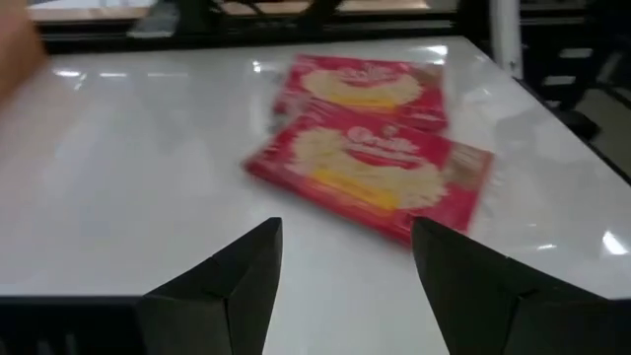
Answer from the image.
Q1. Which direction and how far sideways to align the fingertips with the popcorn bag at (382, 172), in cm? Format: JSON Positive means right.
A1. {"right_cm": 3.5}

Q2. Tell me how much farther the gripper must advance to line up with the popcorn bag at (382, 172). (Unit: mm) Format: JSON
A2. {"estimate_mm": 121}

